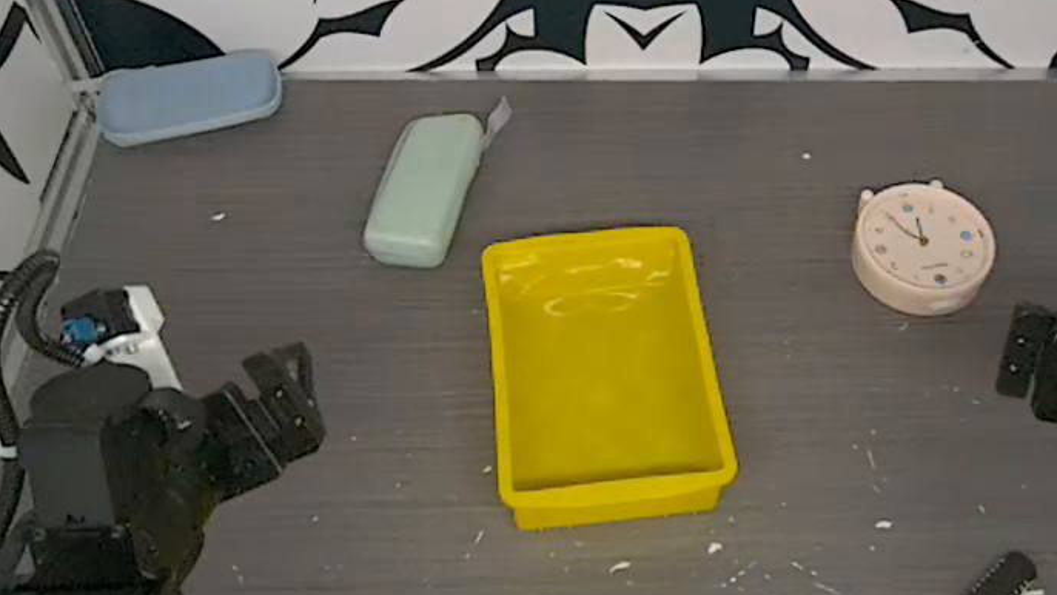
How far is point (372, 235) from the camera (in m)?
1.064
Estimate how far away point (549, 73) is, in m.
1.268
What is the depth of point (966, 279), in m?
1.035
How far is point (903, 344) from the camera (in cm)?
104.3
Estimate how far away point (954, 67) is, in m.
1.276
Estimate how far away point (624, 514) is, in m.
0.933
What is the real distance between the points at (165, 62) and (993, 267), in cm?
85.2
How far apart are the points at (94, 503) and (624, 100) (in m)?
0.767
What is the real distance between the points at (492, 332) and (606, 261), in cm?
14.4
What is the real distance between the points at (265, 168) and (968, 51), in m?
0.750
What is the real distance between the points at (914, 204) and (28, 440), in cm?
79.9
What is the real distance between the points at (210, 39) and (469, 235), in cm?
38.7
